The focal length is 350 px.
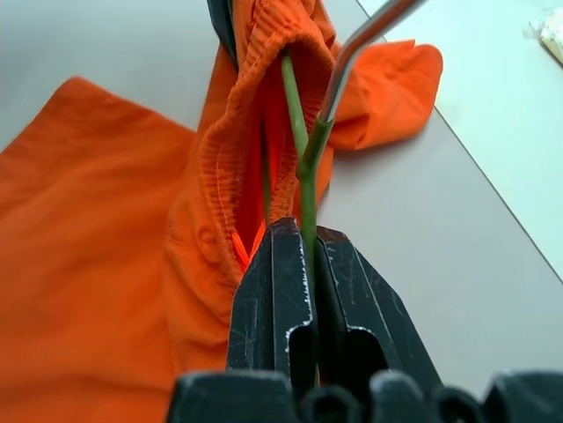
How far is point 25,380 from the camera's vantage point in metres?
0.160

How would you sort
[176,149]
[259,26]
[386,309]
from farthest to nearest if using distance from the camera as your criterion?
[176,149] → [259,26] → [386,309]

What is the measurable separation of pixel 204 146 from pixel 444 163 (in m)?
0.206

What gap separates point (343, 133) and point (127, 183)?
0.482 feet

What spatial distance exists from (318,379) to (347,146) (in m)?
0.195

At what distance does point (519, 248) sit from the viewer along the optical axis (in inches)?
9.51

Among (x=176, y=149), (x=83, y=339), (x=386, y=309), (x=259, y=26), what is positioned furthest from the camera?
(x=176, y=149)

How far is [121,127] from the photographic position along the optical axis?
23.6 centimetres

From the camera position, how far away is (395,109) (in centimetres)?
25.7

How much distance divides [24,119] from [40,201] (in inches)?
2.80

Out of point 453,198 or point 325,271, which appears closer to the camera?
point 325,271

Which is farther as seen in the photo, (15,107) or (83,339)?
(15,107)

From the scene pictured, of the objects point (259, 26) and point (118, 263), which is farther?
point (118, 263)

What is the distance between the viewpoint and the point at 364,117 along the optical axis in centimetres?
24.0

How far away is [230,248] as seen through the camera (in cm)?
13.8

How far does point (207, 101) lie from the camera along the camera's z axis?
24.6 cm

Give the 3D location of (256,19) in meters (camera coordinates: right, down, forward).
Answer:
(-0.008, -0.068, 0.124)

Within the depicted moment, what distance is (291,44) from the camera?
116mm

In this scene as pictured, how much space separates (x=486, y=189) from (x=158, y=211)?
0.238 m

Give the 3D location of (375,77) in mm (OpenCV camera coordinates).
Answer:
(74, -102, 264)

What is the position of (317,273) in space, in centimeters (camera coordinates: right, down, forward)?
(0.8, 1.3, 7.2)

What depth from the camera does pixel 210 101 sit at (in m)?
0.240

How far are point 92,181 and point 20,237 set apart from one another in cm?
5.0
